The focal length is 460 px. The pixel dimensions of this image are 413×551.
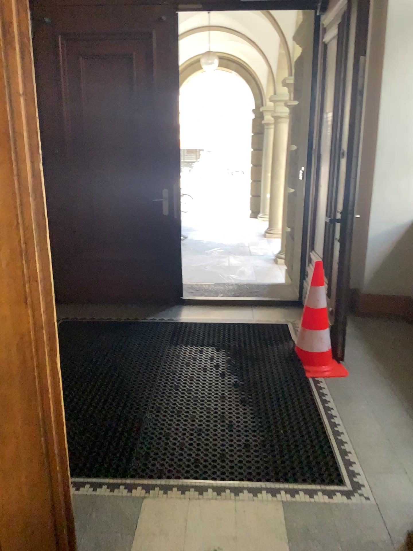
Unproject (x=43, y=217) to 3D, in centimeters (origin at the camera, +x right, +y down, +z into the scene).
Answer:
(-38, -12, 109)

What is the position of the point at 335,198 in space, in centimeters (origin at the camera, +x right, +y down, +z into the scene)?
(85, -47, 301)

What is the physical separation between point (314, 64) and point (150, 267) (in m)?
2.26

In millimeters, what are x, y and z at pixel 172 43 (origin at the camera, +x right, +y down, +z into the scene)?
(-288, -1942, 3936)

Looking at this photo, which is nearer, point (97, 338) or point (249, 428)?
point (249, 428)

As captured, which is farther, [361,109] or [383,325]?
[383,325]

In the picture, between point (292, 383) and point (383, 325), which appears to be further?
point (383, 325)

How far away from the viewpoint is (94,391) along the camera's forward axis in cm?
286

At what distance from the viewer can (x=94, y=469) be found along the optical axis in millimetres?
2164

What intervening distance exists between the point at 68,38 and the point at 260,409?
341 cm

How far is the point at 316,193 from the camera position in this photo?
3.81m

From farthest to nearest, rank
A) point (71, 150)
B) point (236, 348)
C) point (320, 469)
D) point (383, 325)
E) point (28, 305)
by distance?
point (71, 150), point (383, 325), point (236, 348), point (320, 469), point (28, 305)

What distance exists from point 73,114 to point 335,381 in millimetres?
3155

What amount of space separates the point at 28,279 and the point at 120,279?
3.38 m

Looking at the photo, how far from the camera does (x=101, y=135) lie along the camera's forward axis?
4.16 metres

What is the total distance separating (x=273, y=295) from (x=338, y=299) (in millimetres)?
1438

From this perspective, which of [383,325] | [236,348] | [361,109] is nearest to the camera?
[361,109]

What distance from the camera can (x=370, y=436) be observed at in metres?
2.39

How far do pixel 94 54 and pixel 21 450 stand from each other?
3.63 meters

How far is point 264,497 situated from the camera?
1.98 m

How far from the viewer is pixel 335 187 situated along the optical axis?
9.82 feet

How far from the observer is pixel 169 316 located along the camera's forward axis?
415cm

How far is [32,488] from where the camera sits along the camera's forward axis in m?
1.27
